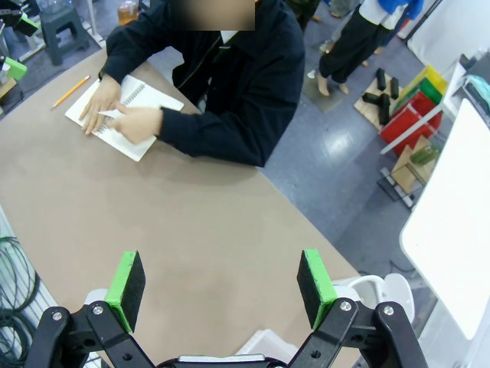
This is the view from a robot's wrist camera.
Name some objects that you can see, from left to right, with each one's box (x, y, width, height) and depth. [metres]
- gray plastic stool: [40, 4, 50, 61]; 1.338 m
- white spiral notebook: [65, 76, 119, 86]; 0.715 m
- white plastic chair: [333, 274, 82, 49]; 0.569 m
- wooden board: [354, 74, 43, 57]; 2.143 m
- red plastic bin: [380, 91, 62, 65]; 1.846 m
- wooden board: [391, 136, 45, 58]; 1.756 m
- yellow plastic bin: [399, 66, 49, 34]; 1.999 m
- white tabletop: [400, 100, 90, 240]; 0.803 m

